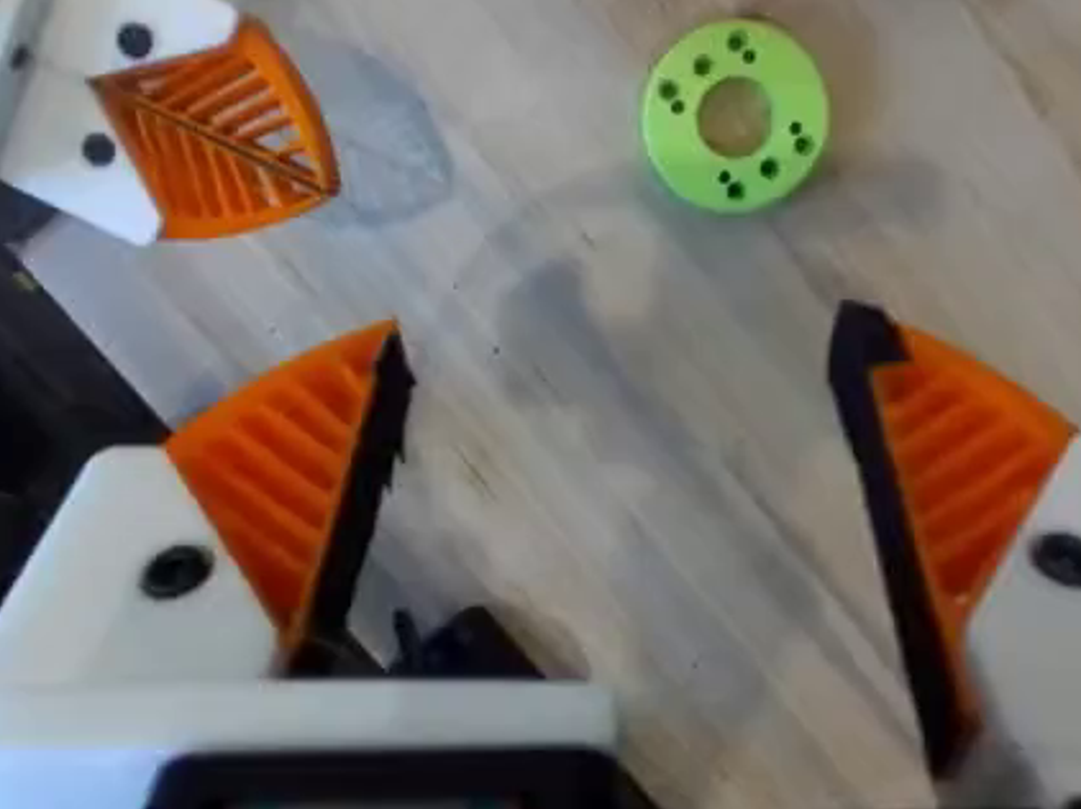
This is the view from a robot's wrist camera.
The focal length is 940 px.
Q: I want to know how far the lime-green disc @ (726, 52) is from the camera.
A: 44.8 centimeters.
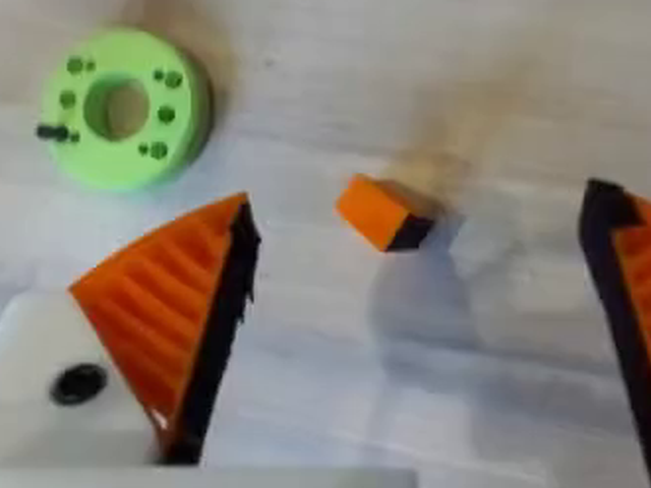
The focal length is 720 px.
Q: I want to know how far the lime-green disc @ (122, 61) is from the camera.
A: 38.1 centimeters.
